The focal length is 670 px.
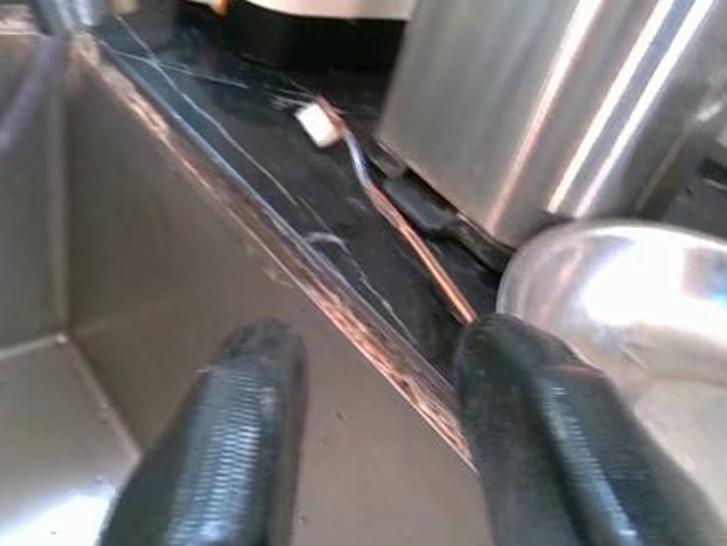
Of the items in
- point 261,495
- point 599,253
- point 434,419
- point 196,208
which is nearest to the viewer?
point 261,495

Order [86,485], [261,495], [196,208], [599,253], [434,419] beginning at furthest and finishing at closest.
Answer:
[86,485] → [196,208] → [599,253] → [434,419] → [261,495]

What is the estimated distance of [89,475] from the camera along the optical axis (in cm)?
40.1

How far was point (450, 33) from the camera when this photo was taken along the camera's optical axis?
251 mm

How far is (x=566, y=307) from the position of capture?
0.752 feet

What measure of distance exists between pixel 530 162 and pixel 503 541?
0.602 feet

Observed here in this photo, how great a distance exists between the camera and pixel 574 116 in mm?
232

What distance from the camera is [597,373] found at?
78 millimetres

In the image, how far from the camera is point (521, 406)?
0.243ft

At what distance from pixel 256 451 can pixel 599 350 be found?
0.640ft

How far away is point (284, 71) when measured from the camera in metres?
0.348

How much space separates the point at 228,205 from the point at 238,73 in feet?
0.346

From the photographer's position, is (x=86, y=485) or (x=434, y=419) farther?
(x=86, y=485)

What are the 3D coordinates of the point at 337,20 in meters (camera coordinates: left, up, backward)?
(0.014, 0.129, -0.340)

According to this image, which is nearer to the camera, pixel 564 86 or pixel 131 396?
pixel 564 86

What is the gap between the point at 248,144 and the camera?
0.290 metres

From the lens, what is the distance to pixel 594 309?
23.8 centimetres

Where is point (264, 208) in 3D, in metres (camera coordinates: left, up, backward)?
(0.039, 0.025, -0.258)

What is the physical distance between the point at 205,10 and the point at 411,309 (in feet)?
0.778

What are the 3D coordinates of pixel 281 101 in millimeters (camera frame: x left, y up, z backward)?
(41, 84, -324)

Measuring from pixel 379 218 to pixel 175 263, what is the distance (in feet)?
0.333

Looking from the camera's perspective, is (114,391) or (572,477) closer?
(572,477)

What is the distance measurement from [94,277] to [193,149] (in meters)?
0.150
